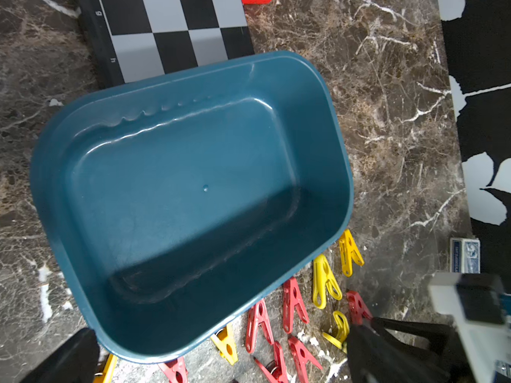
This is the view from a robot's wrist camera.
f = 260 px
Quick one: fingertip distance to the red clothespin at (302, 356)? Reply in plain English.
The Euclidean distance from the gripper fingertips to the red clothespin at (302, 356) is 24.6cm.
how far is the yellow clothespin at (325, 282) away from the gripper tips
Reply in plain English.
The gap between the jaw tips and the yellow clothespin at (325, 282) is about 24.3cm.
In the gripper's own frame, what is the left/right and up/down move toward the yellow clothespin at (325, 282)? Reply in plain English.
To center the yellow clothespin at (325, 282) on the tool axis, the gripper moves 12.5cm right and 13.4cm down.
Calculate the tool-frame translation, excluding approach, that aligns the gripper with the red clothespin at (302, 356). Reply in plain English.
In the end effector's frame, pointing the fingers straight at the red clothespin at (302, 356) calls for a shift of 9.4cm right and 19.6cm down.
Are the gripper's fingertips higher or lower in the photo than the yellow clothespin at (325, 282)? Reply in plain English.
The gripper's fingertips are lower in the photo.
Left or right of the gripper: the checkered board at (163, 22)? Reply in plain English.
To bring the tool in line with the checkered board, nudge it left.
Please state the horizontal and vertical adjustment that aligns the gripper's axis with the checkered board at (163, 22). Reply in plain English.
To line the gripper up with the checkered board at (163, 22) in its own frame, it should move 4.5cm left and 10.9cm up.
